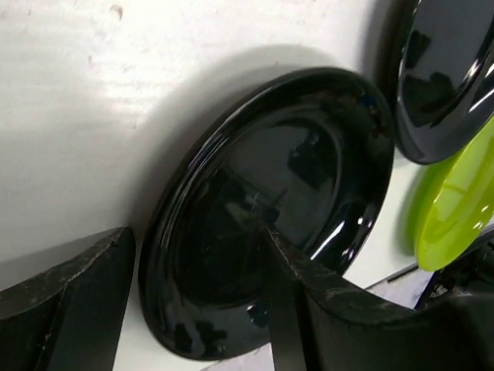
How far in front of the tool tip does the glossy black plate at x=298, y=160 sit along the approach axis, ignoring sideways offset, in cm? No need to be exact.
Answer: About 4 cm.
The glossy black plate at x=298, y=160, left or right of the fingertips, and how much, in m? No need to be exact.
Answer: 0.05 m right.
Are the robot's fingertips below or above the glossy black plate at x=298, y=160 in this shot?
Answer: Below.
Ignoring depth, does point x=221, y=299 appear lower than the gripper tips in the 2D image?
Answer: Yes.
